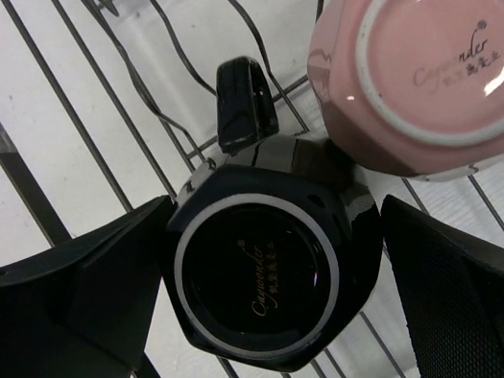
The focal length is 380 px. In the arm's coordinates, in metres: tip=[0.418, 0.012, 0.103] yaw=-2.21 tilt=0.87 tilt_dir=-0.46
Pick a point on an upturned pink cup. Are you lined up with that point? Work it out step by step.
Upturned pink cup: pixel (444, 52)
Spot straight below the gripper: (274, 199)
Offset right in the image: about 0.054 m
Offset up in the image: about 0.045 m
Image right, in the arm's axes = (cos(yaw), sin(yaw)) = (cos(-2.21), sin(-2.21)) = (-0.597, -0.803)
Image up, in the arm's axes = (-sin(yaw), cos(yaw)) = (0.803, -0.597)
Move = offset right * image right + offset up * image up = 0.054 * (-0.597, -0.803) + 0.045 * (0.803, -0.597) = (0.004, -0.070) m
Goal = tip + move = (0.418, 0.012) + (0.004, -0.070) = (0.422, -0.058) m
Length of the move = sqrt(0.004^2 + (-0.070)^2) = 0.070 m
Lined up (within 0.02 m)? 0.070 >= 0.02, so no
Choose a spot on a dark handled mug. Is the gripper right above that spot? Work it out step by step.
Dark handled mug: pixel (261, 292)
Spot straight below the gripper: (274, 199)
Offset right in the image: about 0.007 m (as if seen from straight overhead; perspective puts the point's pixel left of the landing spot)
Offset up in the image: about -0.020 m
Image right, in the arm's axes = (cos(yaw), sin(yaw)) = (cos(-2.21), sin(-2.21)) = (-0.597, -0.803)
Image up, in the arm's axes = (-sin(yaw), cos(yaw)) = (0.803, -0.597)
Move = offset right * image right + offset up * image up = 0.007 * (-0.597, -0.803) + (-0.020) * (0.803, -0.597) = (-0.020, 0.006) m
Goal = tip + move = (0.418, 0.012) + (-0.020, 0.006) = (0.398, 0.018) m
Length of the move = sqrt((-0.020)^2 + 0.006^2) = 0.021 m
Lined up (within 0.02 m)? 0.021 >= 0.02, so no
